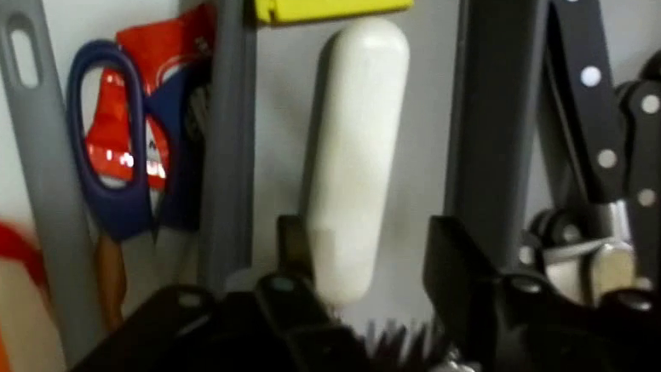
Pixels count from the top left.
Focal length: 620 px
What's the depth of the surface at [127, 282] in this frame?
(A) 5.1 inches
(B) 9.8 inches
B
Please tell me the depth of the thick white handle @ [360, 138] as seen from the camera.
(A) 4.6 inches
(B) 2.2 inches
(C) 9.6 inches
C
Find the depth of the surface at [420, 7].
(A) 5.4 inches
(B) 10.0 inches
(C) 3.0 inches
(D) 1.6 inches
B
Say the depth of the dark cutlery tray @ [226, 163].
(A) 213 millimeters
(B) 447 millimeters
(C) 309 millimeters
A
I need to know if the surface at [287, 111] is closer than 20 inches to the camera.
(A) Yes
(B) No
A
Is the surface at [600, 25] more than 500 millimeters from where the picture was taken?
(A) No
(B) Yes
A
